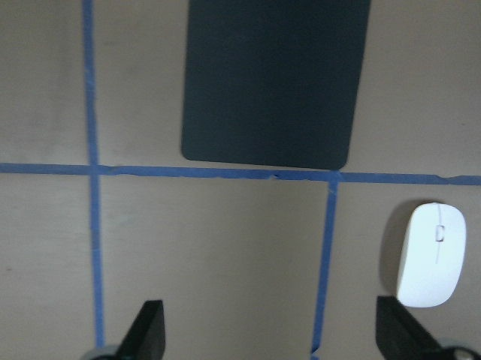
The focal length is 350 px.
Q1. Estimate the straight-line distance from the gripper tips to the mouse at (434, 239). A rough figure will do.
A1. Roughly 24 cm

